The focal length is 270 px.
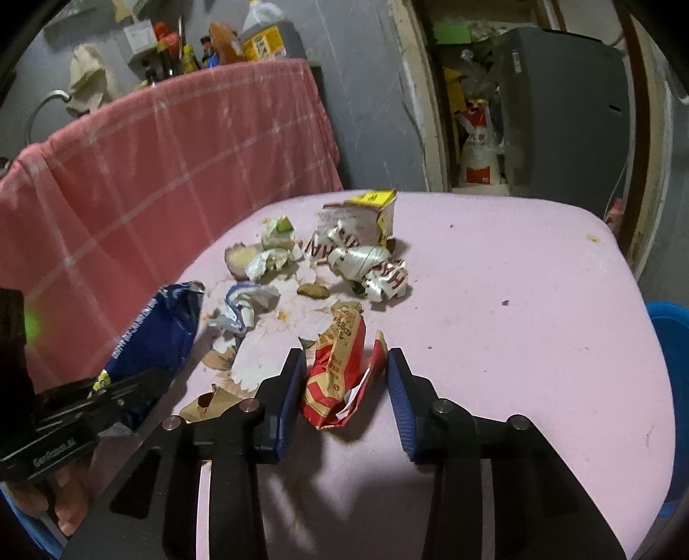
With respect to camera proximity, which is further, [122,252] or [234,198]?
[234,198]

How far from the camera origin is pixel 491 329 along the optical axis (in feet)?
0.420

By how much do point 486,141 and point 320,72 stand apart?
1.111 metres

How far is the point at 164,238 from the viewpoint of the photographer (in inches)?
10.90

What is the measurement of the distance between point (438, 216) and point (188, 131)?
329mm

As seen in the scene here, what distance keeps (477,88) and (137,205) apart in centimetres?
164.9

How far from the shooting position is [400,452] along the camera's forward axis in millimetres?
92

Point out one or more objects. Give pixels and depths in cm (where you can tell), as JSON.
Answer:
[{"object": "pink checked cloth", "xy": [151, 181], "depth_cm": 23.9}, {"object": "torn carton", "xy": [366, 211], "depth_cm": 18.3}, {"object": "red snack wrapper", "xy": [340, 371], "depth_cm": 9.5}, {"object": "grey cabinet", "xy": [560, 108]}, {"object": "crumpled silver wrapper", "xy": [366, 263], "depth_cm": 16.4}, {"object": "blue bin", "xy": [672, 366]}]

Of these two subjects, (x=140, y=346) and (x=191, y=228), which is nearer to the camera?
(x=140, y=346)

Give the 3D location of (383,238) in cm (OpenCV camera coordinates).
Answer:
(3.3, -3.7, 20.0)

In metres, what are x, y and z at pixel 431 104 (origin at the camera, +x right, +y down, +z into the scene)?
(0.219, -0.444, 0.502)

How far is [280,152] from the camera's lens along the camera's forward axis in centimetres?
43.2

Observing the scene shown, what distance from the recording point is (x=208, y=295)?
222 mm

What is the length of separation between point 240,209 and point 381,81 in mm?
457

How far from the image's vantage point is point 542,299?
12.9 centimetres

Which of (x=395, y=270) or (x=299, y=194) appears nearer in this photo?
(x=395, y=270)

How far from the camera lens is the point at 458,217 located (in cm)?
22.2

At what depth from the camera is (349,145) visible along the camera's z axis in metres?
0.635
